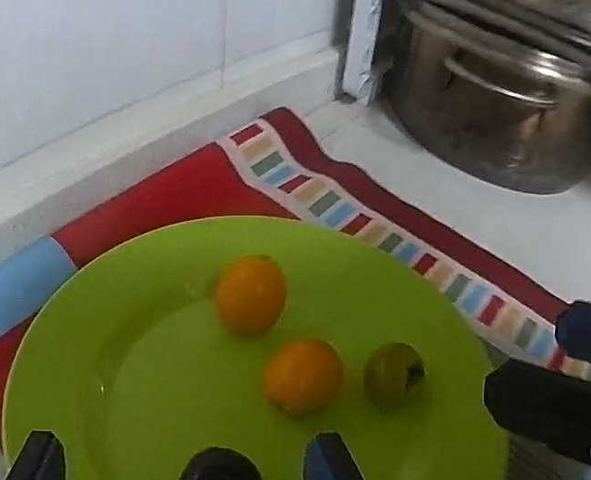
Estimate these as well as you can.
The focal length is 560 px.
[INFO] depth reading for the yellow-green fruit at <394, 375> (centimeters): 23.6
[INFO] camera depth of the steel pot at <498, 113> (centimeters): 37.5
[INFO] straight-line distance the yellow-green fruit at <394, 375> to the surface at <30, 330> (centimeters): 16.6
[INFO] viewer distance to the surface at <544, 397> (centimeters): 12.4
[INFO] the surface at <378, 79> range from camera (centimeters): 47.2
